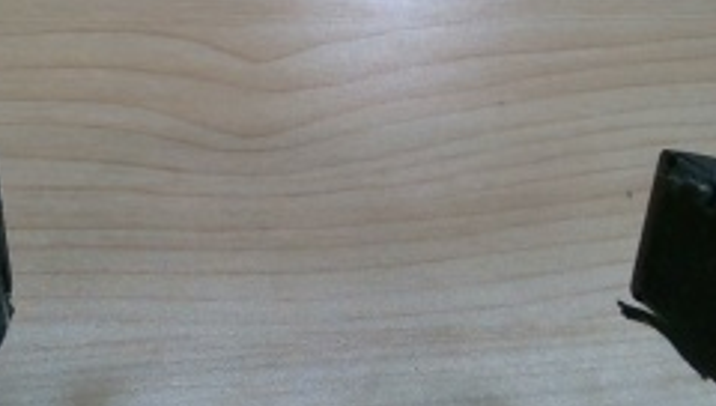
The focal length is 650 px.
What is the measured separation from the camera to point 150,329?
0.368 feet

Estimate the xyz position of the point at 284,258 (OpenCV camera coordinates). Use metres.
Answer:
(-0.014, 0.011, 0.125)

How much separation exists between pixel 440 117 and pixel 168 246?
0.069 meters

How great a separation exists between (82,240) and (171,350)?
2.9cm

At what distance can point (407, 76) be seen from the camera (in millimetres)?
160

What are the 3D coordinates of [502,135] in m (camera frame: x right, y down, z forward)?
(0.032, -0.015, 0.153)

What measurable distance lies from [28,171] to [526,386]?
104 mm

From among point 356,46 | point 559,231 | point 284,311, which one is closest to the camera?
point 284,311

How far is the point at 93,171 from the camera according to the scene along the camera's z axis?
129 mm

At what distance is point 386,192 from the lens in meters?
0.138

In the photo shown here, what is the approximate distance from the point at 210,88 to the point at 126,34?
1.14 inches

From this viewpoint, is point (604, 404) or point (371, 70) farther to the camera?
point (371, 70)

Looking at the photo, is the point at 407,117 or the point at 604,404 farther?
the point at 407,117

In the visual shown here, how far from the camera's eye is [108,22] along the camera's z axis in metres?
0.156

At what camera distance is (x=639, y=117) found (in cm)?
16.3

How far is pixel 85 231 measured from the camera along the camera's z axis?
0.396 ft

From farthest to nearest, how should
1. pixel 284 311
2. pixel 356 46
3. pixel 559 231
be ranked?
1. pixel 356 46
2. pixel 559 231
3. pixel 284 311

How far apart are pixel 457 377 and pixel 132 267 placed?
0.062m

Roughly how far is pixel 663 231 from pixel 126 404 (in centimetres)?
8.3

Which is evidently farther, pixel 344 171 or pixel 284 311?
pixel 344 171

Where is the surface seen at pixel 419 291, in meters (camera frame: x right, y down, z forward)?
(0.011, 0.016, 0.126)

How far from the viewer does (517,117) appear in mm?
157

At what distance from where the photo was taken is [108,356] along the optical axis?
108 mm
